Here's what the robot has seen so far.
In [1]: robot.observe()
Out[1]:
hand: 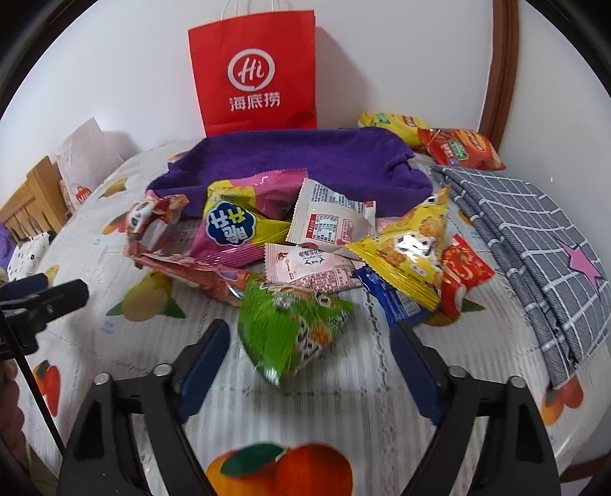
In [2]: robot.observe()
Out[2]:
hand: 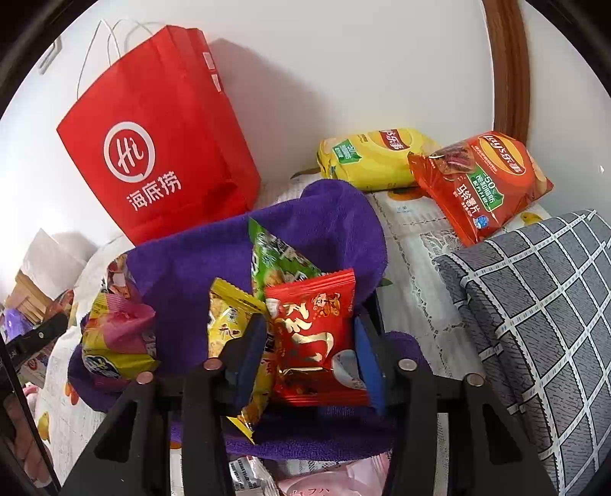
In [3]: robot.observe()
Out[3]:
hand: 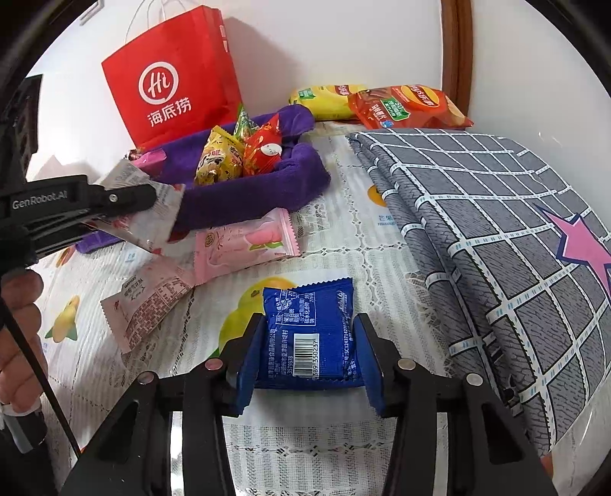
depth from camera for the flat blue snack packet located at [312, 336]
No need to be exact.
10 cm
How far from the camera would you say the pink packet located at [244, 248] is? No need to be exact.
15 cm
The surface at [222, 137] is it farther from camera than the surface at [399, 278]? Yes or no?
Yes
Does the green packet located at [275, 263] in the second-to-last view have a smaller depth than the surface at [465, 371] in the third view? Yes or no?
No
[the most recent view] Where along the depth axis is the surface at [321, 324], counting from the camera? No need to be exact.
11 cm
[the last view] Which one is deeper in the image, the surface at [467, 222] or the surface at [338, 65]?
The surface at [338, 65]
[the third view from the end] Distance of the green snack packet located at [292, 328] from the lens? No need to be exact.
9 cm
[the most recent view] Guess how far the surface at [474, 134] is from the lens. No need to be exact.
23 cm
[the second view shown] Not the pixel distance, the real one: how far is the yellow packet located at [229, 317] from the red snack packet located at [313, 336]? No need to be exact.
5 cm
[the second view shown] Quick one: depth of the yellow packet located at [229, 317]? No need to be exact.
12 cm
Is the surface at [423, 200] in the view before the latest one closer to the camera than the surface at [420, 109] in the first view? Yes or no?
Yes
